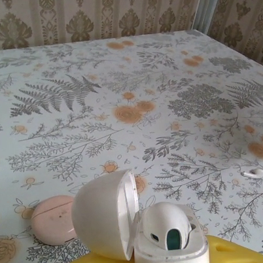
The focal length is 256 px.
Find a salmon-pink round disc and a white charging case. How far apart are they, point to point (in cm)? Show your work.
Salmon-pink round disc: pixel (52, 220), depth: about 23.2 cm
White charging case: pixel (167, 260), depth: about 5.9 cm
Gap in the image plane: about 11.0 cm
Depth gap = 23.2 - 5.9 = 17.3 cm
Distance = sqrt(gap in the image plane^2 + depth gap^2) = sqrt(11.0^2 + 17.3^2) = 20.5 cm
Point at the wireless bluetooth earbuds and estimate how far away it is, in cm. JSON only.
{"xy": [167, 228], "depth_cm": 6.4}
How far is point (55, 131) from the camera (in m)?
0.344
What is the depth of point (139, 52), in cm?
59.1
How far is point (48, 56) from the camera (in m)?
0.488
